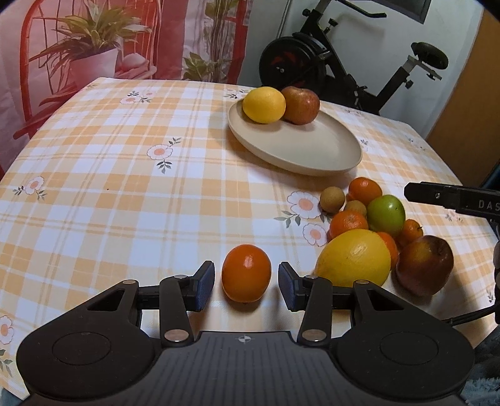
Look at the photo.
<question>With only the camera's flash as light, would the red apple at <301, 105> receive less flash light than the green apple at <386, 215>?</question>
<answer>yes</answer>
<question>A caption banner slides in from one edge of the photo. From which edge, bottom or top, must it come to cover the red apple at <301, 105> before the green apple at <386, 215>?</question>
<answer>top</answer>
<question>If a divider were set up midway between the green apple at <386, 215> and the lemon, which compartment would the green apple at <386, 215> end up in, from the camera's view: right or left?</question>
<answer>right</answer>
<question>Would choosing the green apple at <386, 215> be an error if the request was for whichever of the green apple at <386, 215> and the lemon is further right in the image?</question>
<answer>no</answer>
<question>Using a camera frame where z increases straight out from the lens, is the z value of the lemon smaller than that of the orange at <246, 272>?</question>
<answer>no</answer>
